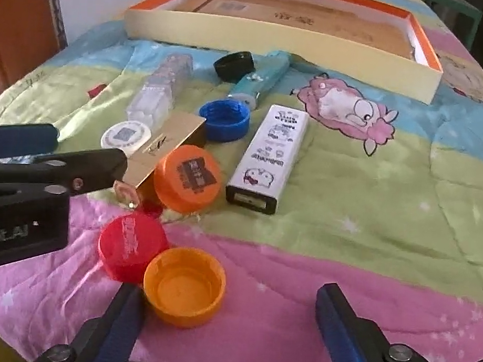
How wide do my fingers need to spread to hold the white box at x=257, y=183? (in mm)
25 millimeters.
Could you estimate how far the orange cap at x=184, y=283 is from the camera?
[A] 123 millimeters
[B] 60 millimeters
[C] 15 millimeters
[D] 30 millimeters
[A] 123 millimeters
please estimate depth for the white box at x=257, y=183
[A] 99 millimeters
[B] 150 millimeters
[B] 150 millimeters
